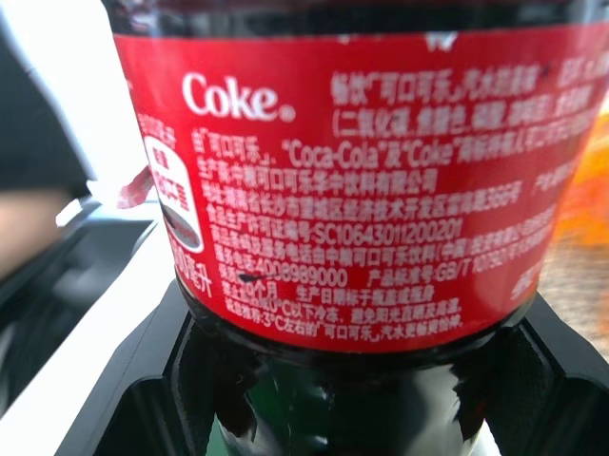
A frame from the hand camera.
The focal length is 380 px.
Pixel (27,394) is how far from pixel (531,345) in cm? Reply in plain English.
The segment joining pixel (531,345) and pixel (27,394) has a length of 28.0 cm.

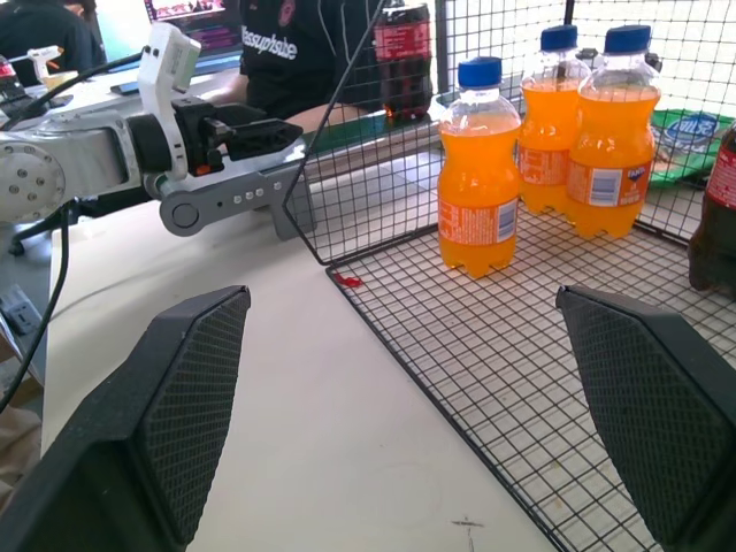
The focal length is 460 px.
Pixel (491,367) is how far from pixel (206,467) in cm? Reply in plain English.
The segment joining pixel (206,467) and pixel (491,367) has a length of 24.2 cm.

